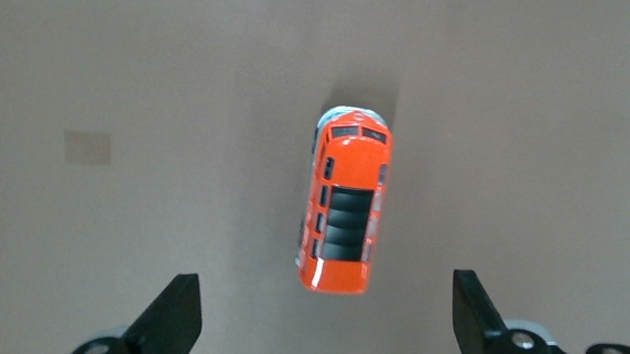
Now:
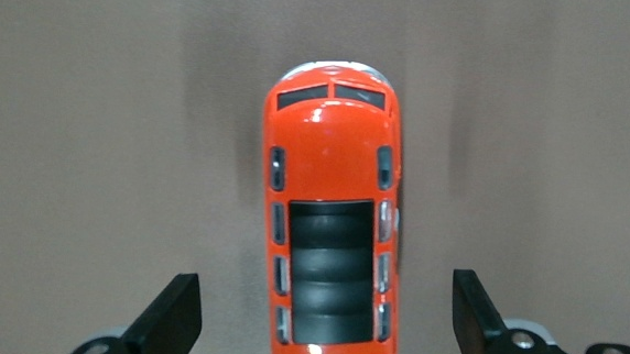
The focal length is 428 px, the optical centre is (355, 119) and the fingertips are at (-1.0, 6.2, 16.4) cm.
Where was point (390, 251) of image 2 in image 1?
[377, 216]
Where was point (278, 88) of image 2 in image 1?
[330, 123]
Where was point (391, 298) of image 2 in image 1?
[373, 241]
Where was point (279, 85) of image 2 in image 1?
[331, 121]
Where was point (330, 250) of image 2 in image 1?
[348, 212]
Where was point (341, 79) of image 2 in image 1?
[365, 124]
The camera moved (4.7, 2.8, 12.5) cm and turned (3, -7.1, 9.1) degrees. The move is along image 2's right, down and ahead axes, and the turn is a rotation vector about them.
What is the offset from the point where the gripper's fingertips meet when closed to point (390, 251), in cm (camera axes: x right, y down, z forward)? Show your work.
Match in image 1: (377, 216)
Lens distortion: small
Without the rotation = (377, 216) rotated by (-3, 7.1, -9.1) degrees = (449, 232)
Parallax in x = 449 - 390 = 59 px
Pixels from centre = 449 - 355 = 94 px
Depth = (focal length · move right - pixels from centre · move ahead) / parallax = (428 · 4.7 - 94 · 12.5) / 59 = (2011.6 - 1175) / 59 = 836.6 / 59 = 14.2 cm
Right of the camera = (x - centre x) · depth / focal length = (390 - 355) · 14.2 / 428 = 1.2 cm
Down from the camera = (y - centre y) · depth / focal length = (251 - 119) · 14.2 / 428 = 4.4 cm
From the fingertips = (right, down, depth) - fingertips = (1.2, 4.4, 14.2) - (-1.0, 6.2, 16.4) = (2.2, -1.8, -2.2) cm
Between the fingers? no
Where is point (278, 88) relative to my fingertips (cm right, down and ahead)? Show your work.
Match in image 1: (330, 123)
Lens distortion: small
Without the rotation = (330, 123) rotated by (-3, 7.1, -9.1) degrees = (386, 145)
Parallax in x = 386 - 278 = 108 px
Pixels from centre = 386 - 355 = 31 px
Depth = (focal length · move right - pixels from centre · move ahead) / parallax = (428 · 4.7 - 31 · 12.5) / 108 = (2011.6 - 387.5) / 108 = 1624.1 / 108 = 15.0 cm
Right of the camera = (x - centre x) · depth / focal length = (278 - 355) · 15.0 / 428 = -2.7 cm
Down from the camera = (y - centre y) · depth / focal length = (88 - 119) · 15.0 / 428 = -1.1 cm
From the fingertips = (right, down, depth) - fingertips = (-2.7, -1.1, 15.0) - (-1.0, 6.2, 16.4) = (-1.7, -7.3, -1.4) cm
Between the fingers? no
